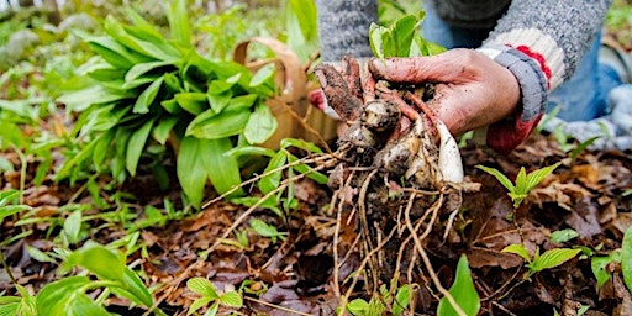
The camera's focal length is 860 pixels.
* **the white root at pixel (449, 156) - width (millimetres):** 19
* **sensor-to-small seedling at pixel (520, 182) distance (millimetres):** 870
* **the green leaf at pixel (91, 98)/the gray knit cuff at pixel (523, 77) farther from lens:** green leaf
* **depth at the white root at pixel (449, 156) (millimetres):** 793
